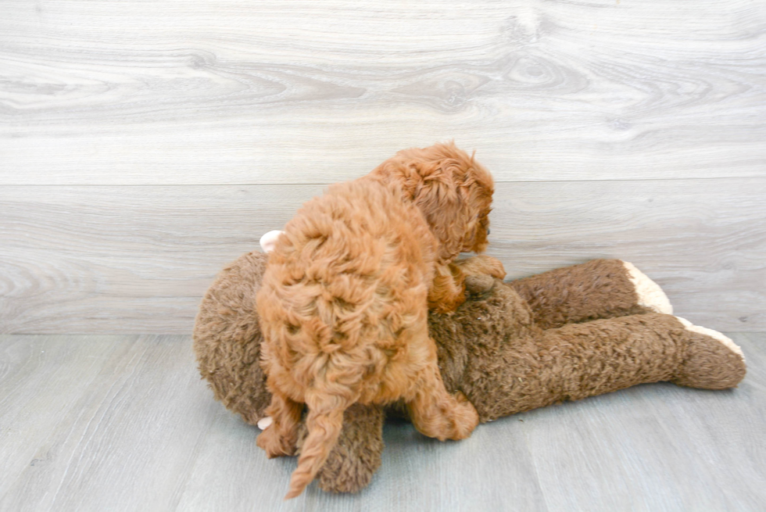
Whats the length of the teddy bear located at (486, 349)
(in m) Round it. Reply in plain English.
Maybe 0.62 meters.
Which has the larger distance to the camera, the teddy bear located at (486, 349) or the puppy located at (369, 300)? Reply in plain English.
It would be the teddy bear.
